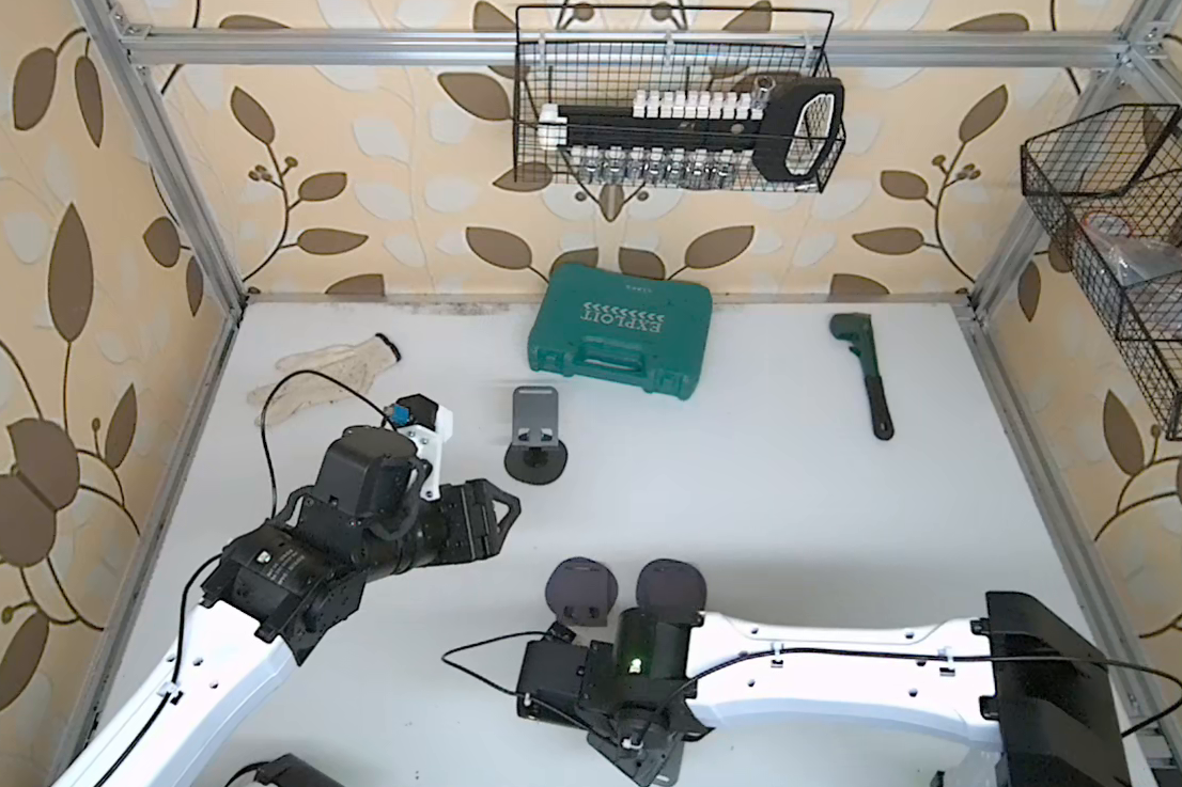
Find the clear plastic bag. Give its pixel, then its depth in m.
(1167, 293), 0.715 m
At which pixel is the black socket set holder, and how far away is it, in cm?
(688, 137), 86.0 cm
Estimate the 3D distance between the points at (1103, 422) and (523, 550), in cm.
75.9
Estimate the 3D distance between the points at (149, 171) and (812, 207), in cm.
91.6
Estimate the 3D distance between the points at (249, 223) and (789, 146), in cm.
76.6
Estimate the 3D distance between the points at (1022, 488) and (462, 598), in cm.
81.5
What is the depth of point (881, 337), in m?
1.181
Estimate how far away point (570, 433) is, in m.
1.098
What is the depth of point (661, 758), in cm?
66.0
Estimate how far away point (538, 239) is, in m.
1.179
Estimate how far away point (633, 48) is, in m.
0.918
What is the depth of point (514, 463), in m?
1.043
